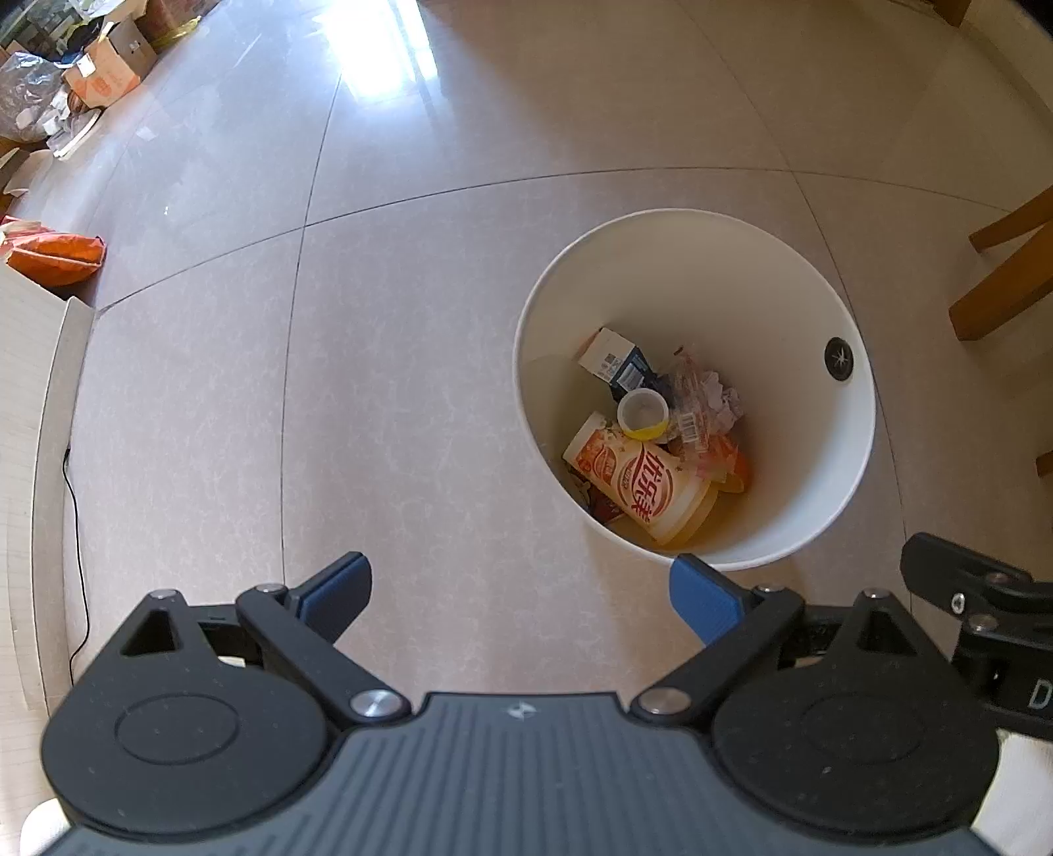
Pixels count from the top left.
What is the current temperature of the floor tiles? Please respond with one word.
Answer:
Unknown
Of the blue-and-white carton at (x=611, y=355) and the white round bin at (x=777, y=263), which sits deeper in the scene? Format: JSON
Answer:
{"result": "blue-and-white carton"}
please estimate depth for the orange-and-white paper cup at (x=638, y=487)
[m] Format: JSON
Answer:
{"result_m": 0.416}
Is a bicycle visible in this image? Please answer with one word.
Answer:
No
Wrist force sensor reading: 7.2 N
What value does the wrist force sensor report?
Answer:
It reports 7.2 N.
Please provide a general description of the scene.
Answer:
A robotic gripper with blue pads on its fingers is positioned above a pale tiled floor. In front of it stands a round white container holding discarded packaging. Assorted items lie at the upper left, and wooden legs are visible at the right.
